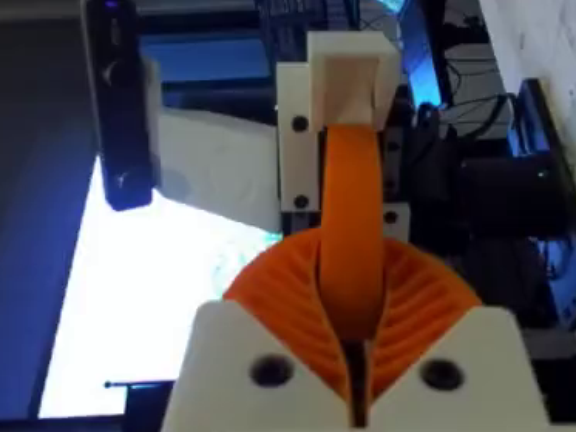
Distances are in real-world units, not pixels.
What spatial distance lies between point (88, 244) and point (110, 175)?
266.7 centimetres

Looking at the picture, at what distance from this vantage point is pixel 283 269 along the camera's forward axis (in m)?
0.15

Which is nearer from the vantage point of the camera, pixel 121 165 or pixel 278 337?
pixel 278 337

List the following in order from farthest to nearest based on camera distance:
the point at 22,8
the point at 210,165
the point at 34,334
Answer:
the point at 22,8, the point at 34,334, the point at 210,165

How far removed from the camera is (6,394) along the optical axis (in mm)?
2481

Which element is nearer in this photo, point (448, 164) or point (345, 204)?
point (345, 204)

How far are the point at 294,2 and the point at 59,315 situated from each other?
1.74 meters

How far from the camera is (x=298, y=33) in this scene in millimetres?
2102

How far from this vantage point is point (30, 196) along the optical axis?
3048 mm

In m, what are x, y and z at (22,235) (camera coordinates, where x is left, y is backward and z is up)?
(1.305, -2.926, -0.095)

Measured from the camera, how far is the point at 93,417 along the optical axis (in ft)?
7.88

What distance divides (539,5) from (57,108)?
3.34m

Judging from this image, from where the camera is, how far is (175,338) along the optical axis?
258.3cm

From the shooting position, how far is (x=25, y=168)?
3.15 meters

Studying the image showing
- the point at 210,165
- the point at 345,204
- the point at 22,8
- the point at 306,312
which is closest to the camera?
the point at 306,312

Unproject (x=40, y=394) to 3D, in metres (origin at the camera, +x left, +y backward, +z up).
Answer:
(1.038, -2.496, -0.755)

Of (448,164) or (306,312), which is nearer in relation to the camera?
(306,312)

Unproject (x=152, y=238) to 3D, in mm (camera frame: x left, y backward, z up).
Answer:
(664, -2861, -111)

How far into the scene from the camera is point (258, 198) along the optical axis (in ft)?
1.01

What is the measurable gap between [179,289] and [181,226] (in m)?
0.35

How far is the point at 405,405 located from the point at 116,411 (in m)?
2.56

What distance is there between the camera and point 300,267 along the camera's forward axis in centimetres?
14.7

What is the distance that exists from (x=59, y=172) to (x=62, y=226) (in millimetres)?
351
